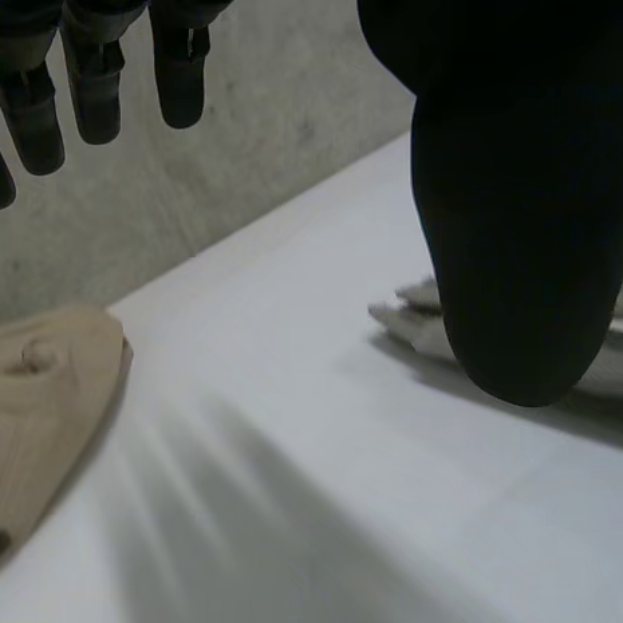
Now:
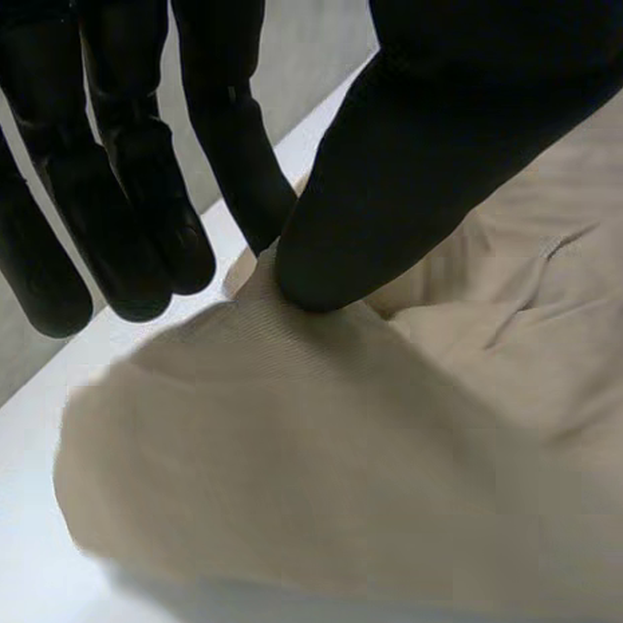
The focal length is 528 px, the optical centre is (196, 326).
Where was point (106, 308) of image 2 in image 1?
[136, 292]
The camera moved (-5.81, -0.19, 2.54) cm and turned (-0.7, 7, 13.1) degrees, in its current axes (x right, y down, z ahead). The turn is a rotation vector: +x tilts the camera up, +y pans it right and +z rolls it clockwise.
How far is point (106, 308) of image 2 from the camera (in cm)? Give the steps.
Match in image 1: (136, 292)
Lens distortion: small
With the camera's turn undone = (136, 292) rotated by (0.7, -7, -13.1) degrees = (63, 307)
Shift in x = 63 - 106 = -43 px
Pixels from centre = 63 - 196 = -133 px
Depth = (focal length * move right - pixels from centre * move ahead) / shift = (528 * (-5.81) - (-133) * 2.54) / (-43) = (-3067.68 - (-337.82)) / (-43) = -2729.86 / (-43) = 63.5 cm
